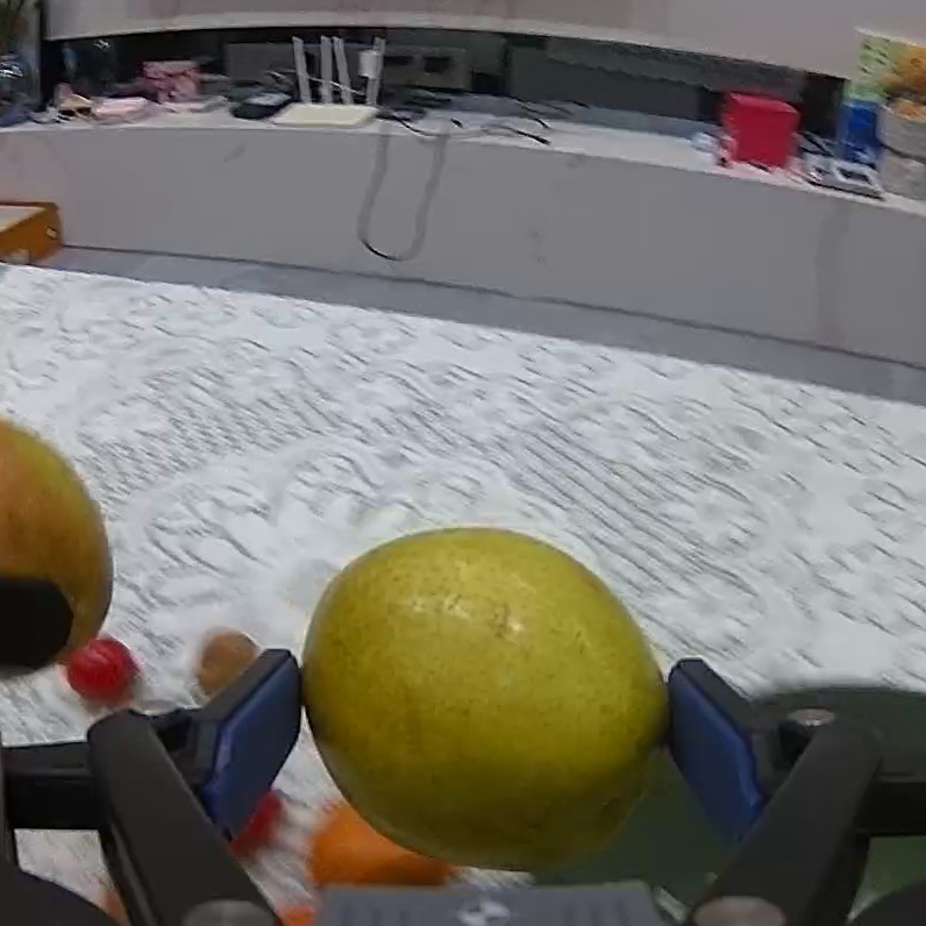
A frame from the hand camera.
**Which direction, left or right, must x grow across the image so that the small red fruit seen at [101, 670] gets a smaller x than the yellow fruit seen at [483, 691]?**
Right

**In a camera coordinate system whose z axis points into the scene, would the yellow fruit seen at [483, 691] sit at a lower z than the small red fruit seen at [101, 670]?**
Yes

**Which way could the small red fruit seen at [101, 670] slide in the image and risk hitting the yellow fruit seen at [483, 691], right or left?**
Right

